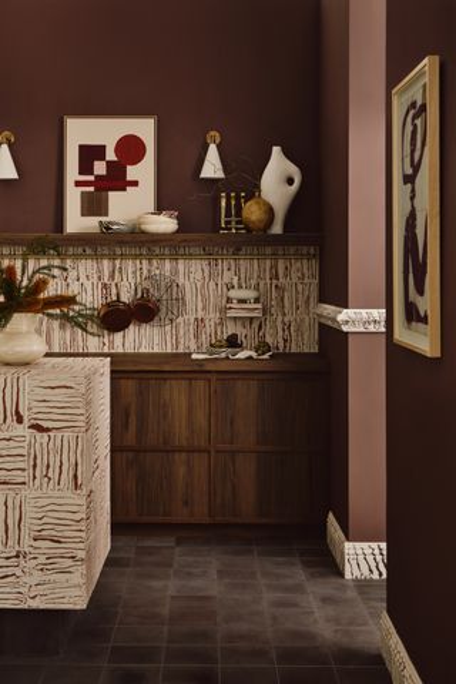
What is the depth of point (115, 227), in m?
5.344
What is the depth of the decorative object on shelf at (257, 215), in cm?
531.8
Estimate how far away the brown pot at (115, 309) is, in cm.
547.7
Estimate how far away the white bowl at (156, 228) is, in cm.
529.7
